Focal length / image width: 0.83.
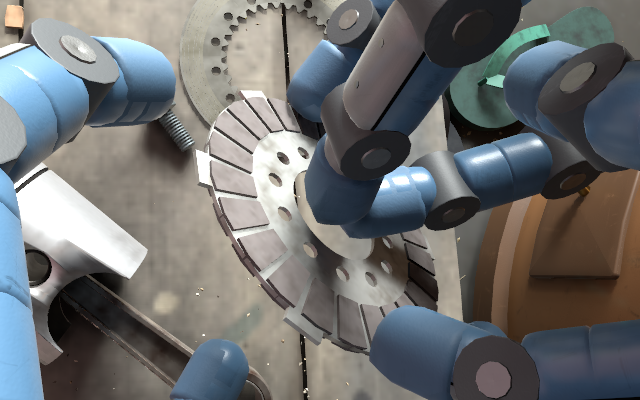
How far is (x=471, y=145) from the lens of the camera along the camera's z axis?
1.940ft

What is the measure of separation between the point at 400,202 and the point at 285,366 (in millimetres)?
150

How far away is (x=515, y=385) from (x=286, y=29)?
0.242 meters

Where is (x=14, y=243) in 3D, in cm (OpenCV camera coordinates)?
(-4.1, 0.6, 7.3)

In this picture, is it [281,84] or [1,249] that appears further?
[281,84]

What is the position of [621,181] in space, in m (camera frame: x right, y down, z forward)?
(0.229, -0.014, 0.406)

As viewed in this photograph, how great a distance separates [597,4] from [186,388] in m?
0.680

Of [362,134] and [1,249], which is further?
[362,134]

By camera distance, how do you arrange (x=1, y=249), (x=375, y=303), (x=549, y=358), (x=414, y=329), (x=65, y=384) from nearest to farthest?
1. (x=1, y=249)
2. (x=549, y=358)
3. (x=414, y=329)
4. (x=375, y=303)
5. (x=65, y=384)

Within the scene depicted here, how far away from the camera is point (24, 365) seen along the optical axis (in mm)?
62

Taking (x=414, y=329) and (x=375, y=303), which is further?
(x=375, y=303)

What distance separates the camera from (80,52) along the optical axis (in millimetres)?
114

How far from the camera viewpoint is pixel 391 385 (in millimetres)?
293

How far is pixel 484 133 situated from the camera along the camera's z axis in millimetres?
597

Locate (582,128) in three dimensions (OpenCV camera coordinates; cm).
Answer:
(5.4, -1.5, 10.9)

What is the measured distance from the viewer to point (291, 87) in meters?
0.194

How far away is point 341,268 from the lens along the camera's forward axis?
0.162m

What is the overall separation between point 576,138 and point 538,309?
38.9 centimetres

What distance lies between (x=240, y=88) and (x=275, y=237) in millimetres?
168

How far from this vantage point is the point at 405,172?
0.173 meters

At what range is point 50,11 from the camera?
279 millimetres

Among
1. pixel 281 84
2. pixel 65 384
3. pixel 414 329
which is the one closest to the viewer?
pixel 414 329

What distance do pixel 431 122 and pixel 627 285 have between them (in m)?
0.187
